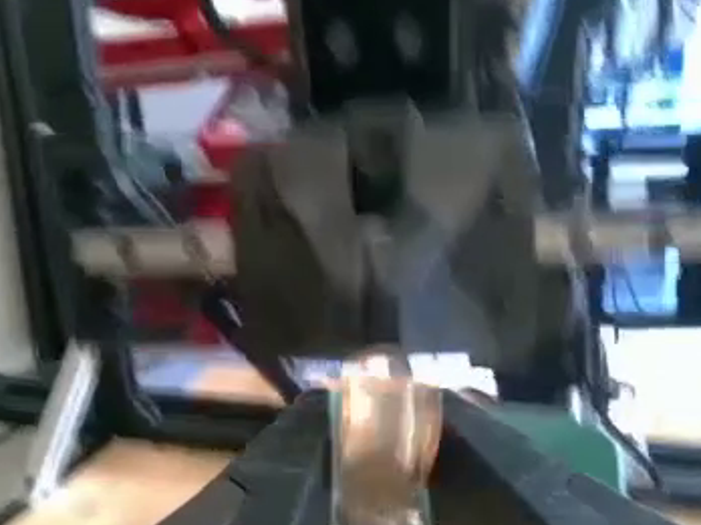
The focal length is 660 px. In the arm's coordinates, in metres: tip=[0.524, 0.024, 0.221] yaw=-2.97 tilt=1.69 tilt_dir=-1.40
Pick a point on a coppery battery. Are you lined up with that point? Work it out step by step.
Coppery battery: pixel (383, 441)
Going straight down, the gripper lands: below the image
Error right in the image ≈ -0.002 m
Error up in the image ≈ -0.016 m (as if seen from straight overhead; perspective puts the point's pixel above the landing spot)
Image right, in the arm's axes = (cos(yaw), sin(yaw)) = (cos(-2.97), sin(-2.97)) = (-0.985, -0.171)
Image up, in the arm's axes = (-sin(yaw), cos(yaw)) = (0.171, -0.985)
Move = error right · image right + error up · image up = -0.002 · (-0.985, -0.171) + (-0.016) · (0.171, -0.985) = (-0.001, 0.016) m
Goal = tip + move = (0.524, 0.024) + (-0.001, 0.016) = (0.523, 0.040) m
Distance to move = √((-0.001)² + 0.016²) = 0.016 m
Lined up (within 0.02 m)? 0.016 < 0.02, so yes
